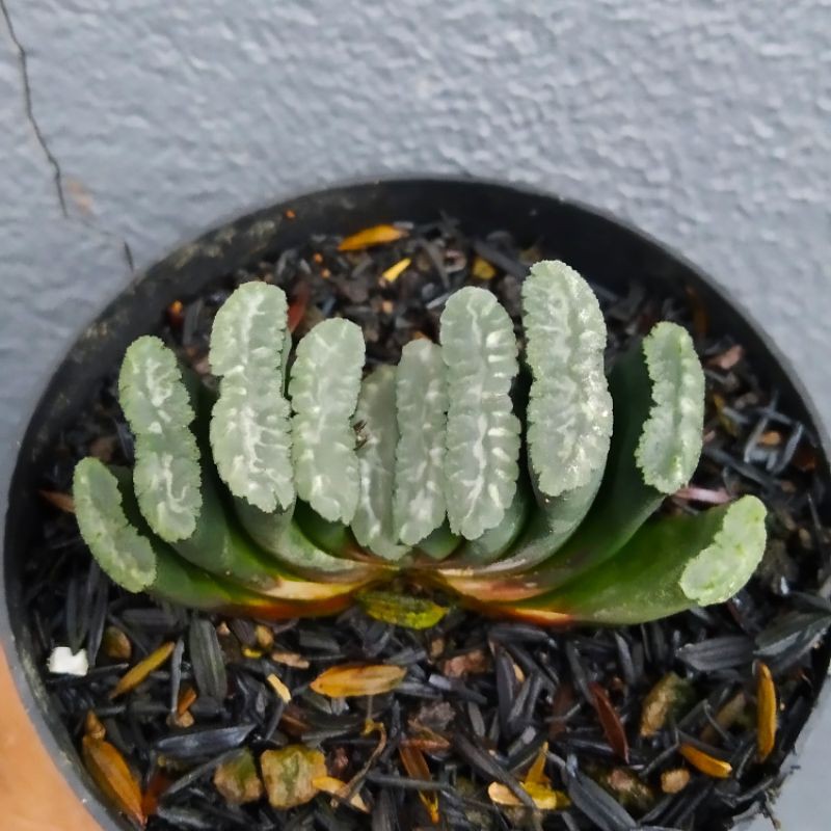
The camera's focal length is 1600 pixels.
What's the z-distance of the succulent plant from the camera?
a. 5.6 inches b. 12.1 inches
a
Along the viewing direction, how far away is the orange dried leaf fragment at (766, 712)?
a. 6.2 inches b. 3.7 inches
a
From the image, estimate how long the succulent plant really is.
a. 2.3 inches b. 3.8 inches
a
